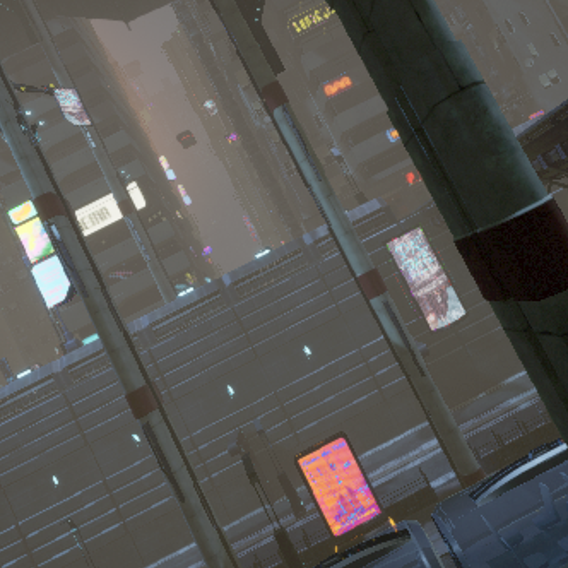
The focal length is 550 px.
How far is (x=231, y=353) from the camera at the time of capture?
35.1 meters

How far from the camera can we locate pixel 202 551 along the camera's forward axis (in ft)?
72.9

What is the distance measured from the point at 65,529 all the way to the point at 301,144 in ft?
92.6

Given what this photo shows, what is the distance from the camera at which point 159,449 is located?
2211cm

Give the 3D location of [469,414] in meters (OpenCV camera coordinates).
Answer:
(10.79, 7.48, 32.38)

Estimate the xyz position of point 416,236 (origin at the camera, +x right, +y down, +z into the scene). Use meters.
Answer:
(8.57, -3.15, 35.30)

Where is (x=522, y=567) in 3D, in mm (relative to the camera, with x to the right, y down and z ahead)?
(4853, 5710, 11523)

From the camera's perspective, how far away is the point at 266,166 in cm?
4820

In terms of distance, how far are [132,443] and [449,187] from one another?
31672 mm

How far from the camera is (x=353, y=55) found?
4573 centimetres

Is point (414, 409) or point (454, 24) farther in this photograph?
point (454, 24)

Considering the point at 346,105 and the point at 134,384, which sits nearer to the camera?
the point at 134,384

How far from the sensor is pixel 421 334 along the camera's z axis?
35.1 metres

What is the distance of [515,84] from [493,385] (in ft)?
94.2

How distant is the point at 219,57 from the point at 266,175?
11.5 meters

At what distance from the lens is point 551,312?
23.2ft

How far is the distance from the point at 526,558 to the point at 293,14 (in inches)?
1772

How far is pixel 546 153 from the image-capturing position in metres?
19.4

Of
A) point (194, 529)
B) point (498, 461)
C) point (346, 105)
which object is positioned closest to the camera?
point (194, 529)

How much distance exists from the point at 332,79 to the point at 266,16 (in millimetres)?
9798

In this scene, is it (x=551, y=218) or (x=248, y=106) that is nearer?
(x=551, y=218)

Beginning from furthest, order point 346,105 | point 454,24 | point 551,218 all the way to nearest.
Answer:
1. point 454,24
2. point 346,105
3. point 551,218

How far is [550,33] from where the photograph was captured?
159 feet
